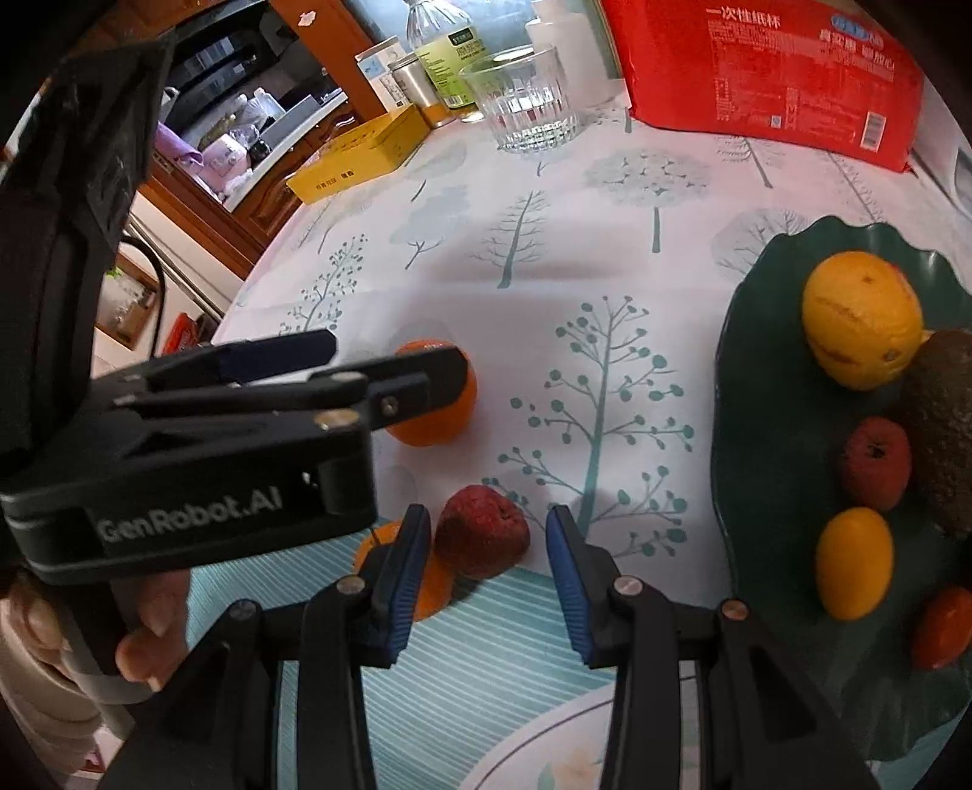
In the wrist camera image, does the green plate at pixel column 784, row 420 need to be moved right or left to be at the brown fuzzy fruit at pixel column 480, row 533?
left
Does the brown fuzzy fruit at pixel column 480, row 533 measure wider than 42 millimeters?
no
